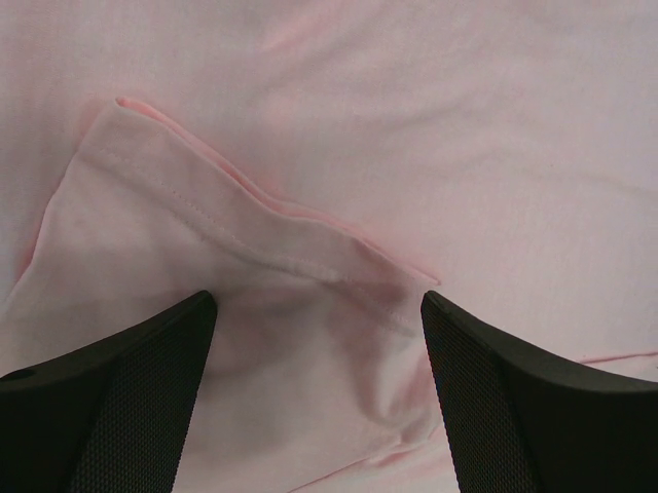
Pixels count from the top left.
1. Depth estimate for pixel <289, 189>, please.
155 millimeters or so.
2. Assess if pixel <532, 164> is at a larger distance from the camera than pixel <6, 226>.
Yep
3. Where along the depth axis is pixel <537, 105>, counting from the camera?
Depth: 194 millimeters.
